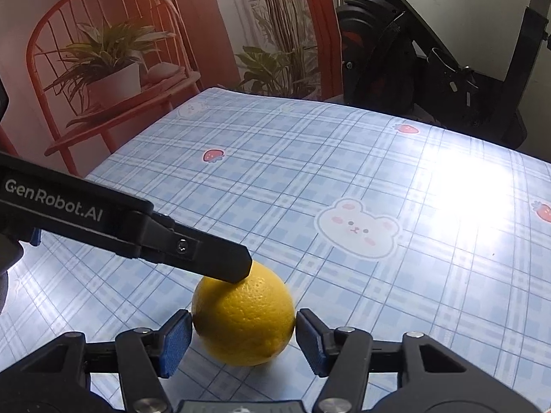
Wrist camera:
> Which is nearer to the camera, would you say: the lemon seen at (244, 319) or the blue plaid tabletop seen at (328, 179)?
The lemon.
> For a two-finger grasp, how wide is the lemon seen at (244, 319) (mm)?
44 millimetres.
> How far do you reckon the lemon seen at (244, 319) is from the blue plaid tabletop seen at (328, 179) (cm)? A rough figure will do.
18 centimetres.
